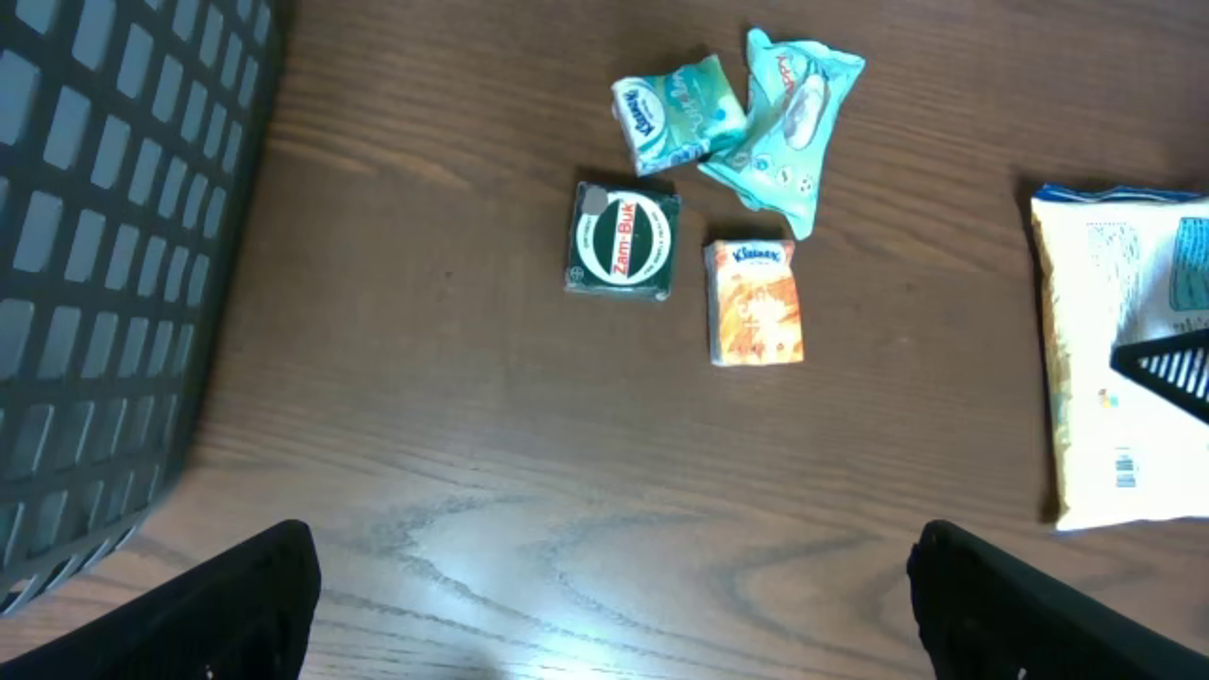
Estimate the orange pack at pixel [752, 291]'s real width, not how big it looks in the image. (in inches) Return JSON. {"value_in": 2.0}
gripper aperture needed for the green box at pixel [628, 218], in inches? Return JSON. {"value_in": 2.4}
